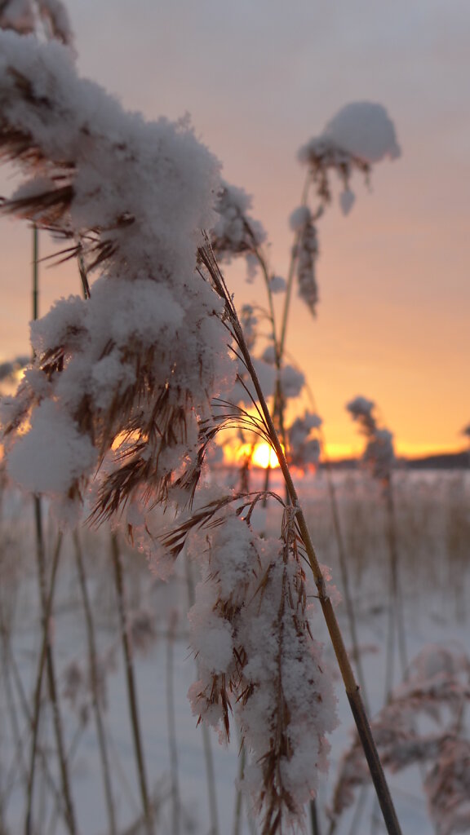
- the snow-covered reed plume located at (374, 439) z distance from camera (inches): 66.2
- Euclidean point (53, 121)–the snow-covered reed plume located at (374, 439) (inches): 49.5
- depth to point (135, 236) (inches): 21.3
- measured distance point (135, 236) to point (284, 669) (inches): 12.2
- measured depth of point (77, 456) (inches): 20.9
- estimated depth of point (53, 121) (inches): 20.1
